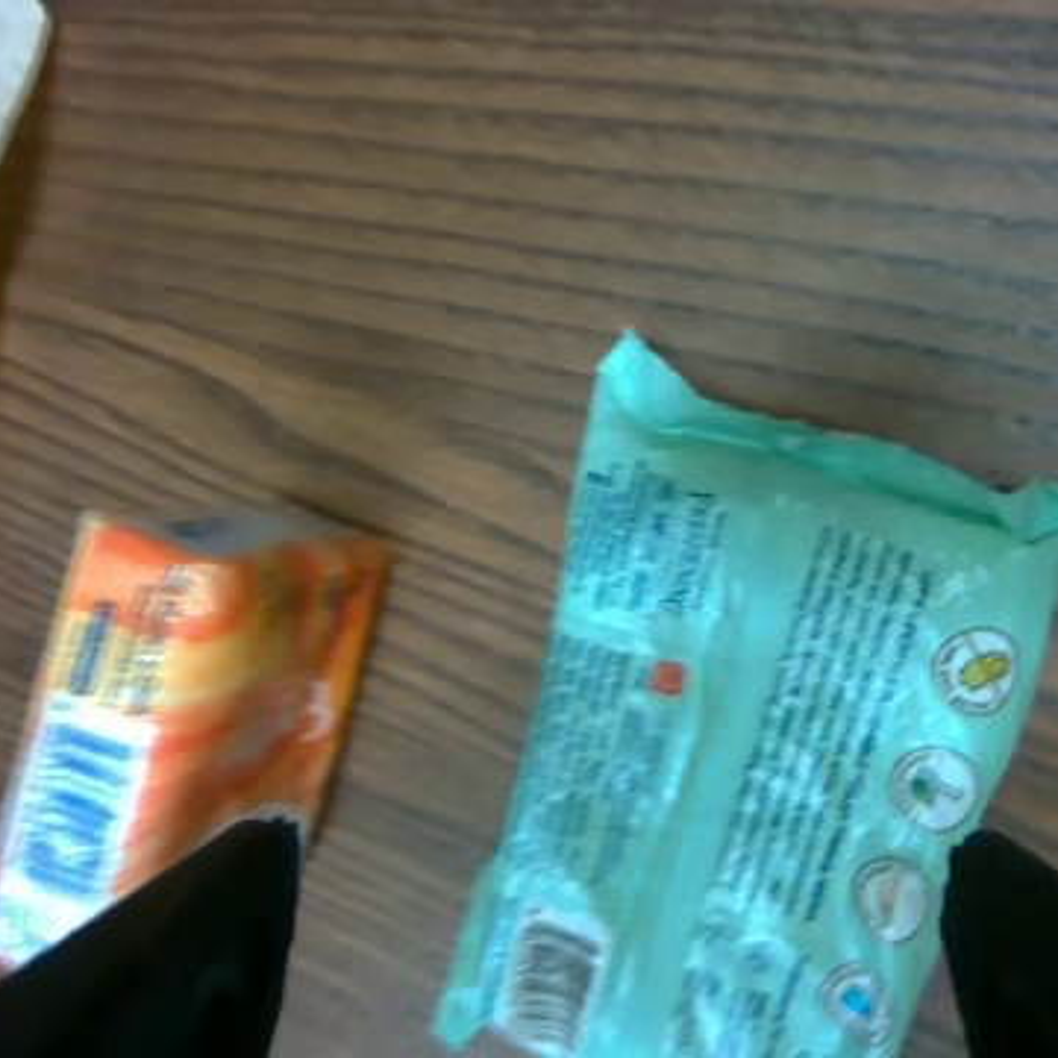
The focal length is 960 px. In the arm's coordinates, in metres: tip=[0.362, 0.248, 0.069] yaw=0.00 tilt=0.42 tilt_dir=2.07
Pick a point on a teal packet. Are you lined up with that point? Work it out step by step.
Teal packet: at (806, 601)
Spot straight below the gripper: (700, 727)
Gap right in the image ≈ 0.016 m
Gap up in the image ≈ 0.021 m
Image right, in the arm's axes = (cos(yaw), sin(yaw)) = (cos(0.00), sin(0.00)) = (1.000, 0.000)
Image up, in the arm's axes = (-sin(yaw), cos(yaw)) = (0.000, 1.000)
Move = gap right × image right + gap up × image up = 0.016 × (1.000, 0.000) + 0.021 × (0.000, 1.000) = (0.016, 0.021) m
New position = tip + move = (0.362, 0.248) + (0.016, 0.021) = (0.378, 0.269) m
Length of the move = √(0.016² + 0.021²) = 0.026 m
Lined up (within 0.02 m)? 0.026 ≥ 0.02, so no
